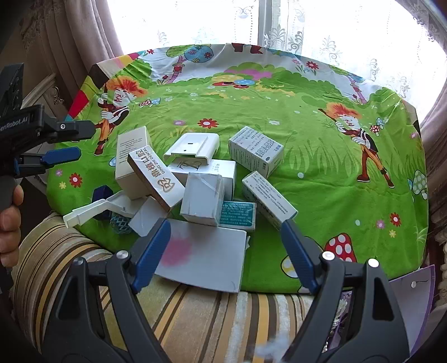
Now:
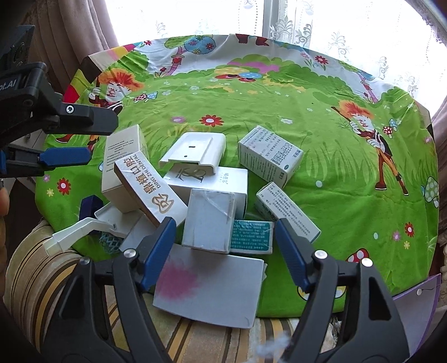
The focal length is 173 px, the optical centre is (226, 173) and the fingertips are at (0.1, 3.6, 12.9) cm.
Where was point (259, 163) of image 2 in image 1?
[246, 157]
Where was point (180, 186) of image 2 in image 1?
[180, 173]
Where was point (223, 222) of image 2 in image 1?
[212, 196]
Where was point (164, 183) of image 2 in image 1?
[168, 170]
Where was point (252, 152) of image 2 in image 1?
[239, 147]
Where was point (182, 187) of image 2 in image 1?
[182, 173]
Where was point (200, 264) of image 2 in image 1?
[194, 234]
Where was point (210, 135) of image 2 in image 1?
[206, 135]
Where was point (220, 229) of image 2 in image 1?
[210, 202]
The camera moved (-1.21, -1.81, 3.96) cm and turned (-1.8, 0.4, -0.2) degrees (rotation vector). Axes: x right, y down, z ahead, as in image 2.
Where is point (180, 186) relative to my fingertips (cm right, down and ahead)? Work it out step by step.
Same point in image 1: (180, 173)
Lens distortion: small
Without the rotation = (180, 173) rotated by (1.8, -0.4, 0.2) degrees = (179, 167)
Shift in y = 167 − 186 = -19 px
Pixels from centre = 167 − 173 = -6 px
Depth = (focal length × move down − pixels from centre × move ahead) / shift = (173 × (-1.81) − (-6) × 3.96) / (-19) = (-313.13 − (-23.76)) / (-19) = -289.37 / (-19) = 15.2 cm
Right of the camera = (x − centre x) × depth / focal length = (180 − 226) × 15.2 / 173 = -4.0 cm
Down from the camera = (y − centre y) × depth / focal length = (186 − 173) × 15.2 / 173 = 1.1 cm
Offset = (right, down, depth) − fingertips = (-4.0, 1.1, 15.2) − (0.1, 3.6, 12.9) = (-4.1, -2.5, 2.3) cm
Would the fingertips close on that exact spot? no
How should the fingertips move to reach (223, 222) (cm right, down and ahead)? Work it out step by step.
Same point in image 1: (212, 196)
Lens distortion: small
Without the rotation = (212, 196) rotated by (1.8, -0.4, 0.2) degrees = (211, 190)
Shift in y = 190 − 222 = -32 px
Pixels from centre = 190 − 173 = 17 px
Depth = (focal length × move down − pixels from centre × move ahead) / shift = (173 × (-1.81) − 17 × 3.96) / (-32) = (-313.13 − 67.32) / (-32) = -380.45 / (-32) = 11.9 cm
Right of the camera = (x − centre x) × depth / focal length = (223 − 226) × 11.9 / 173 = -0.2 cm
Down from the camera = (y − centre y) × depth / focal length = (222 − 173) × 11.9 / 173 = 3.4 cm
Offset = (right, down, depth) − fingertips = (-0.2, 3.4, 11.9) − (0.1, 3.6, 12.9) = (-0.3, -0.2, -1.0) cm
Would the fingertips close on that exact spot? yes
